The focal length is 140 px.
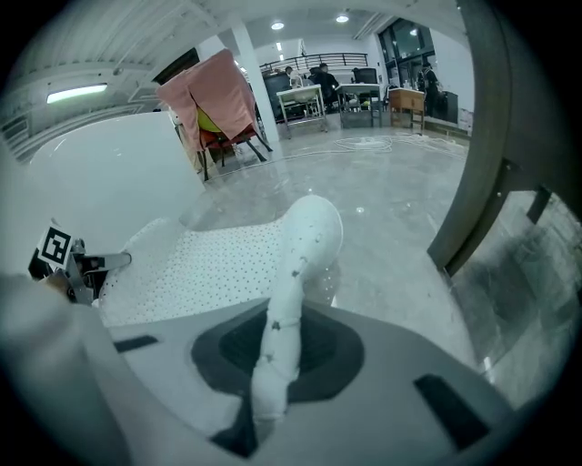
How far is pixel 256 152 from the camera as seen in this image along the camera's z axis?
3.229ft

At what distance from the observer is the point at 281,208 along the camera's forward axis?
0.407m

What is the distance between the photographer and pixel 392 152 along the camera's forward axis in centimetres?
60.7

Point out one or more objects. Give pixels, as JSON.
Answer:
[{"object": "bath mat", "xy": [214, 271]}]

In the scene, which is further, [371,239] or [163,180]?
[163,180]

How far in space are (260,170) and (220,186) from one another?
0.274 metres

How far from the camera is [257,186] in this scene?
0.610 m

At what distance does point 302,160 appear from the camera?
2.527 feet

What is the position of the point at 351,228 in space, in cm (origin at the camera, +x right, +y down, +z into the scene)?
(14.5, -0.7, 27.5)

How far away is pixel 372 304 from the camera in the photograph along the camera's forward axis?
160mm

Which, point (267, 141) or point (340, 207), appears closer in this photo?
point (340, 207)

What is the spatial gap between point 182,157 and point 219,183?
0.292m

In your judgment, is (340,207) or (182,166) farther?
(182,166)

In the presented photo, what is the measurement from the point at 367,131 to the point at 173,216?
2286 millimetres

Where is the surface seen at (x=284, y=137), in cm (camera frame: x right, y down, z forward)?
(1.5, -185.9, 240.4)

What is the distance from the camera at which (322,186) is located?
45.5cm

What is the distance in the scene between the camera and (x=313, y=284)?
209 millimetres

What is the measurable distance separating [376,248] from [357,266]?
0.054 meters
